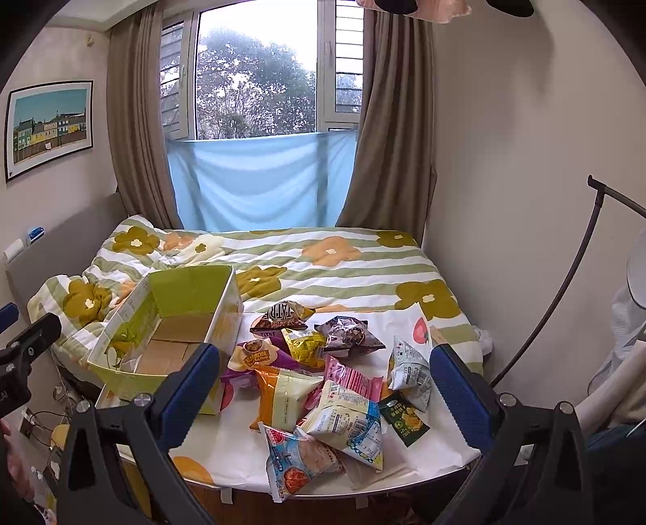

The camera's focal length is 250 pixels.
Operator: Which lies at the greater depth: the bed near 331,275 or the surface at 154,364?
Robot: bed near 331,275
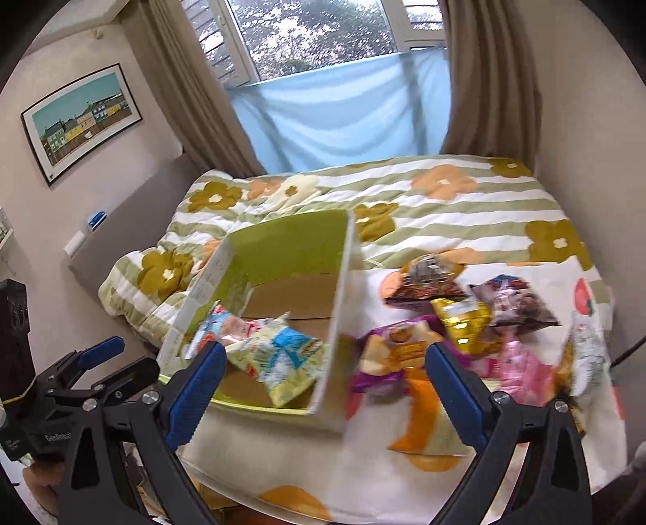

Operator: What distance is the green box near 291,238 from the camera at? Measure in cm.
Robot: 43.8
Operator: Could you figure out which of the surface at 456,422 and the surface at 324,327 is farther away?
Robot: surface at 324,327
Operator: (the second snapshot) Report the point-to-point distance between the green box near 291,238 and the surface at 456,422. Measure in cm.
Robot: 40.0
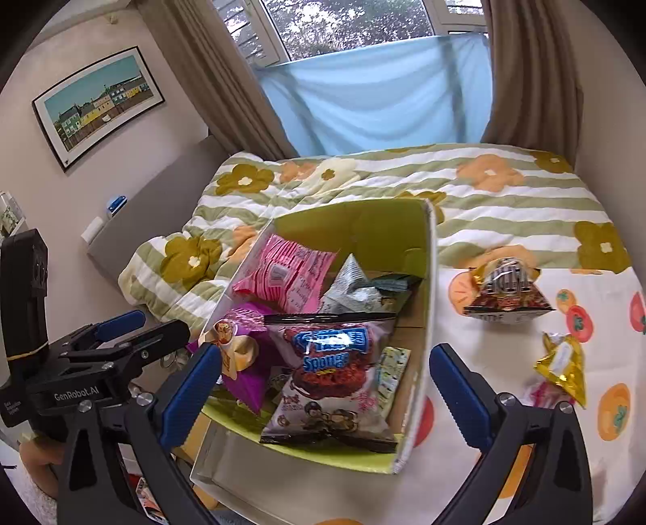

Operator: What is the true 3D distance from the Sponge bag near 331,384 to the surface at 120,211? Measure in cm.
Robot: 123.8
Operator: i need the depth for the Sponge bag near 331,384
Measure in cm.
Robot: 15.9
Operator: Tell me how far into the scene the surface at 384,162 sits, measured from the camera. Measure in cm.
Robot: 99.6
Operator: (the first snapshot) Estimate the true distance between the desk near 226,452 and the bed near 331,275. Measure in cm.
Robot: 83.8
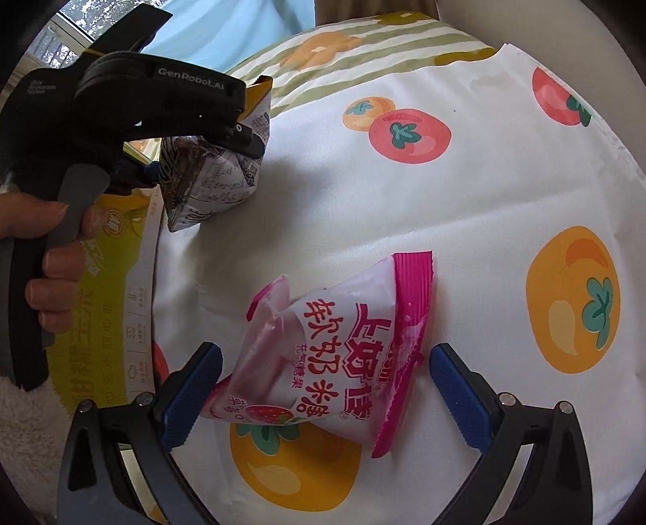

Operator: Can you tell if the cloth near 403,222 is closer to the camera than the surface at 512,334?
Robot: No.
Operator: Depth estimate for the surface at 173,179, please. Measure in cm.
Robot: 14.2
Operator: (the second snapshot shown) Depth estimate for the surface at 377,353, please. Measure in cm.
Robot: 25.8
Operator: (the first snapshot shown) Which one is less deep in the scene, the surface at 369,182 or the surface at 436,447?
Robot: surface at 436,447
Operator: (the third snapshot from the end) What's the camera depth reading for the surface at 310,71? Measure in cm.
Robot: 104.9
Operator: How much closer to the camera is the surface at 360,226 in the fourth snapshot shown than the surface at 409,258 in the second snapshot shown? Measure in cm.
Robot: 51.9
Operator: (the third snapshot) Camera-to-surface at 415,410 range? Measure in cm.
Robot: 14.3
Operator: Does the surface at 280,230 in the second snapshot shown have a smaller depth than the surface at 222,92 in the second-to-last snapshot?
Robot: Yes.
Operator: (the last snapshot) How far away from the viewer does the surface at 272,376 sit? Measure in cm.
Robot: 9.7
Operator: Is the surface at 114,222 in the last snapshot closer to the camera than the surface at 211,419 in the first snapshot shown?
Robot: Yes.
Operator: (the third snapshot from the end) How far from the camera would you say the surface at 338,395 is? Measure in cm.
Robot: 23.8
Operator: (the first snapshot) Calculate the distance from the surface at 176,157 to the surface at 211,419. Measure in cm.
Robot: 169.1
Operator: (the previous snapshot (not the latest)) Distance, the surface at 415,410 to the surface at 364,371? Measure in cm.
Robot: 4.7
